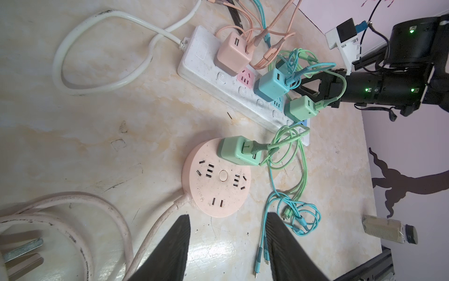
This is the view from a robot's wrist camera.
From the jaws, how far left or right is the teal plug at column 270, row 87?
7.2 cm right
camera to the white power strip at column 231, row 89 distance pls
25.2 cm
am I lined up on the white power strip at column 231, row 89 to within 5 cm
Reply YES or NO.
YES
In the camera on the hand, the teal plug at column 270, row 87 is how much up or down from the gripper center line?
3.7 cm up
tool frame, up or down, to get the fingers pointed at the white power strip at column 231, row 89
up
